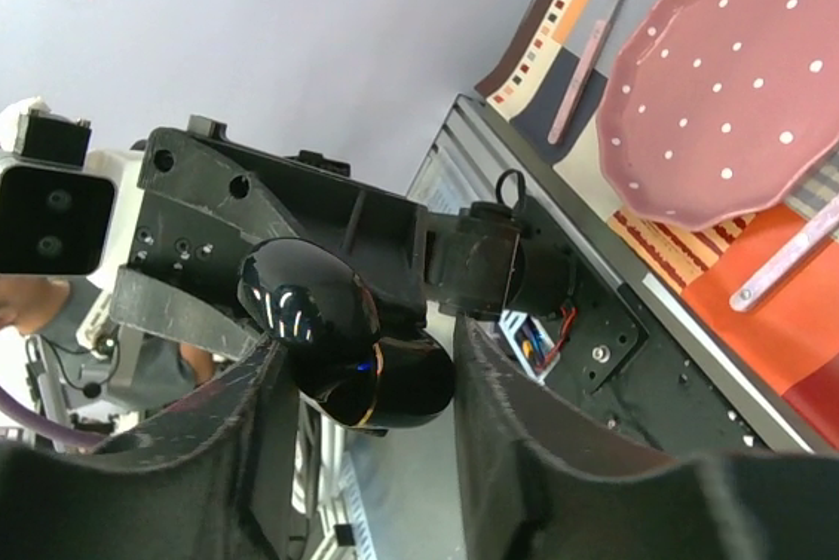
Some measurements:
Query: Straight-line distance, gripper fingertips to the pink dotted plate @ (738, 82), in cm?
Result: about 36.2 cm
